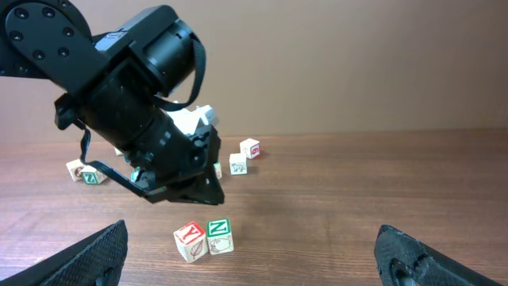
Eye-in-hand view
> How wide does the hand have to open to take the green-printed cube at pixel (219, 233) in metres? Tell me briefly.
The green-printed cube at pixel (219, 233) measures 0.028 meters across.
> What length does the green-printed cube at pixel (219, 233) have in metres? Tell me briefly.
The real-world length of the green-printed cube at pixel (219, 233) comes to approximately 0.042 meters.
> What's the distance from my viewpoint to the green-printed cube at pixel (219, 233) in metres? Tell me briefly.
The distance between the lens and the green-printed cube at pixel (219, 233) is 0.318 meters.
